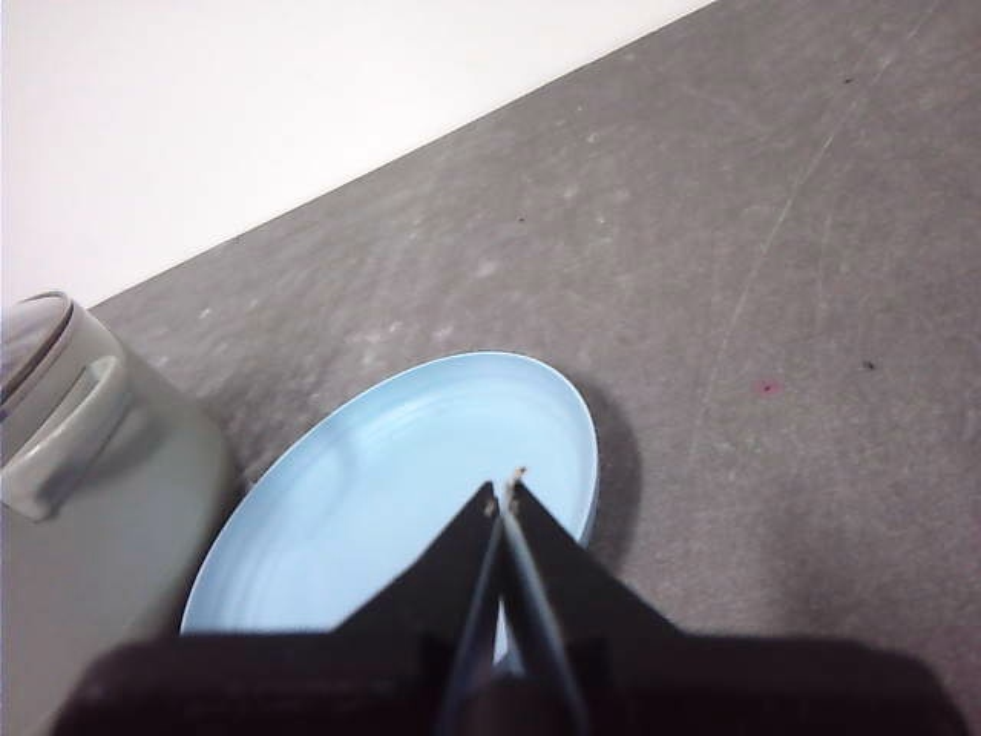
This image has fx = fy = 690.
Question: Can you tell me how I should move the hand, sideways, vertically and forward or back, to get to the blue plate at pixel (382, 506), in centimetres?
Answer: left by 5.8 cm, down by 11.4 cm and forward by 17.4 cm

